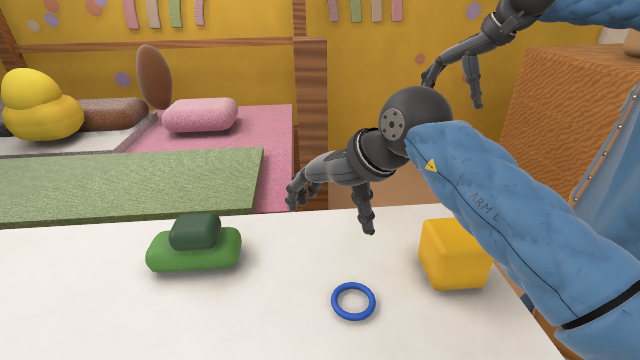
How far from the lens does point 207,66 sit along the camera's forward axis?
89.91 inches

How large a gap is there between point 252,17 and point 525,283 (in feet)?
7.61

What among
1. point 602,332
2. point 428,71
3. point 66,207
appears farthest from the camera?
point 66,207

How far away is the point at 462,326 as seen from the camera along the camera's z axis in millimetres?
526

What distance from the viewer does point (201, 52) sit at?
7.331 ft

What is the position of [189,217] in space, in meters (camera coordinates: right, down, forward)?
(-0.257, 0.074, 0.631)

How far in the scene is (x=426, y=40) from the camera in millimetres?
2304

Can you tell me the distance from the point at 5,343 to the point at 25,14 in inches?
96.11

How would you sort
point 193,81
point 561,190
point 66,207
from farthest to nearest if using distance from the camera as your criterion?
point 193,81 → point 561,190 → point 66,207

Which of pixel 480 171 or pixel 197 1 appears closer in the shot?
pixel 480 171

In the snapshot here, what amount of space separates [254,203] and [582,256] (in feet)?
3.32

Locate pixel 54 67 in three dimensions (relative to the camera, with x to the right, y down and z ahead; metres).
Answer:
(-1.831, -0.776, 2.214)

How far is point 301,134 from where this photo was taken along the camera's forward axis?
867 millimetres

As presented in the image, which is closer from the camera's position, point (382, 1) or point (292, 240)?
point (292, 240)

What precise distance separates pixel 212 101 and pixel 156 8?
2.795 ft

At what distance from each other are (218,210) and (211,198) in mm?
81

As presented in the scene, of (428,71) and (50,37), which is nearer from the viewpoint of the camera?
(428,71)

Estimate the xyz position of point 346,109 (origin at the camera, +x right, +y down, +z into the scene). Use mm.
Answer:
(208, -553, 2519)

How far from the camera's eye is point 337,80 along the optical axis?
7.876ft

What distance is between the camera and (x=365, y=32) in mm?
2248

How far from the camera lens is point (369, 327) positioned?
52.8 cm

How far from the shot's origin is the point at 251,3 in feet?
6.92

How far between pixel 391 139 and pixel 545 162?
6.070 feet
